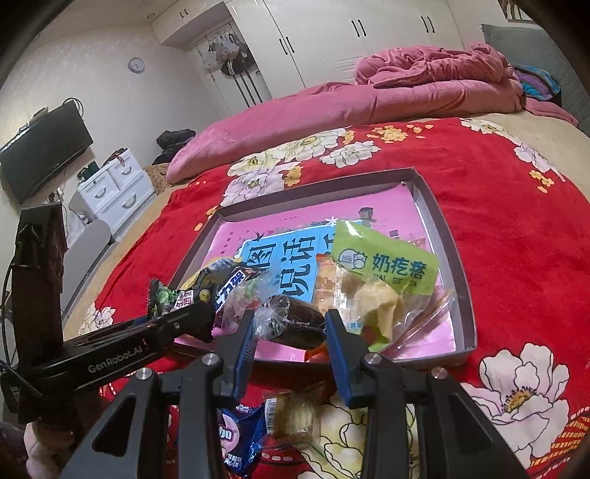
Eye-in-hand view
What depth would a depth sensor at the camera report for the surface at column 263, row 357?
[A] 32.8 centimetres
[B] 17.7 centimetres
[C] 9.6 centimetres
[B] 17.7 centimetres
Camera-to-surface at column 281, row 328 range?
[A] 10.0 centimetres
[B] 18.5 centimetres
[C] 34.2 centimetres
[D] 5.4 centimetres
[A] 10.0 centimetres
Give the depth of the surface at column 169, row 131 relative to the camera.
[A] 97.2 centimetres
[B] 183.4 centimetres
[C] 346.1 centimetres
[B] 183.4 centimetres
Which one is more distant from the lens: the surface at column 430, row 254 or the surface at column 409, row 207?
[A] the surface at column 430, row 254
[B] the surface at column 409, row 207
[B] the surface at column 409, row 207
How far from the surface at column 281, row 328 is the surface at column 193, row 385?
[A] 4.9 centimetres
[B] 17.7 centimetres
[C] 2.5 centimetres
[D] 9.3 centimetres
[A] 4.9 centimetres
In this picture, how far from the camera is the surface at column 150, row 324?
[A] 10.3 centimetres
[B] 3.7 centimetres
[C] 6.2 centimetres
[A] 10.3 centimetres
